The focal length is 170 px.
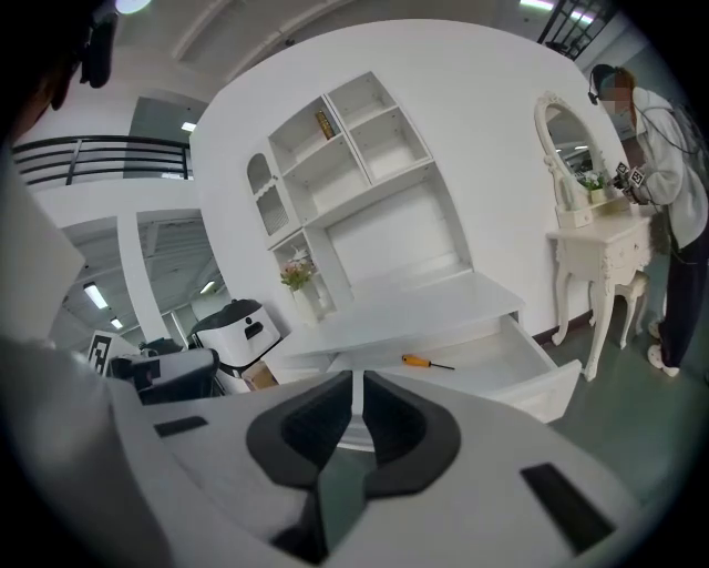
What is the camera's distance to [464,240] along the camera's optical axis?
0.650 m

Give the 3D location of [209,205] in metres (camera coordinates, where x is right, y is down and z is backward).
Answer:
(-1.606, -0.888, -1.377)

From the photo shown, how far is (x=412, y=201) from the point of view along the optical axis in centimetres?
84.9

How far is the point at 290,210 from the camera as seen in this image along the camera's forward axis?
0.813m

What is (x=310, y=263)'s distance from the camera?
893 mm

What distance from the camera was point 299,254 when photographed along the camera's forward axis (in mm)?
914

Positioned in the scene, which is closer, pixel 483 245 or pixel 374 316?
pixel 374 316

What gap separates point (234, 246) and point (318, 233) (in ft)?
3.442

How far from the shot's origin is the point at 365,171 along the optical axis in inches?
26.15

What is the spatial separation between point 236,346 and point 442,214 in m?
1.486

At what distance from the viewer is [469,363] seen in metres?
0.388

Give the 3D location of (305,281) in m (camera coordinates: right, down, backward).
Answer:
(-0.262, -0.028, -0.832)

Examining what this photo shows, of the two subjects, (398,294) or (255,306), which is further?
(255,306)

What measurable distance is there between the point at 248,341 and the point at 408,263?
1.165 meters

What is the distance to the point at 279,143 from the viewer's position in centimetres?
81.7

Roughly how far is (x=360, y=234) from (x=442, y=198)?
504mm

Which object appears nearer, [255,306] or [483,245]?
[483,245]

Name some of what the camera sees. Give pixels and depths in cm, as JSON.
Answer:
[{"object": "screwdriver", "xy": [418, 361], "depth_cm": 47.1}]
